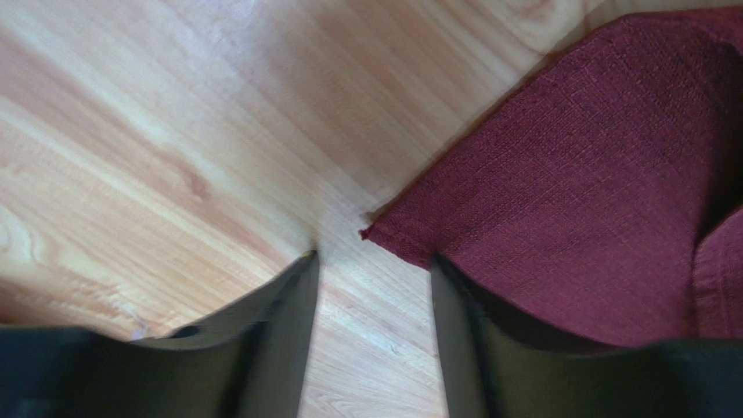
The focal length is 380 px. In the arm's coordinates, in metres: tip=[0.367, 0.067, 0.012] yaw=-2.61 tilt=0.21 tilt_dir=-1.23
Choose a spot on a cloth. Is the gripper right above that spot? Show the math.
Cloth: pixel (573, 202)
Where the gripper would land: (374, 256)
Offset right in the image ≈ 0.068 m
Offset up in the image ≈ 0.029 m
Image right, in the arm's axes = (cos(yaw), sin(yaw)) = (cos(-2.61), sin(-2.61)) = (-0.862, -0.507)
Image up, in the arm's axes = (-sin(yaw), cos(yaw)) = (0.507, -0.862)
Move = offset right × image right + offset up × image up = 0.068 × (-0.862, -0.507) + 0.029 × (0.507, -0.862) = (-0.044, -0.059) m
Target = tip + move = (0.367, 0.067) + (-0.044, -0.059) = (0.323, 0.008) m
Distance to move = √((-0.044)² + (-0.059)²) = 0.074 m
Lined up (within 0.02 m)? 0.074 ≥ 0.02, so no
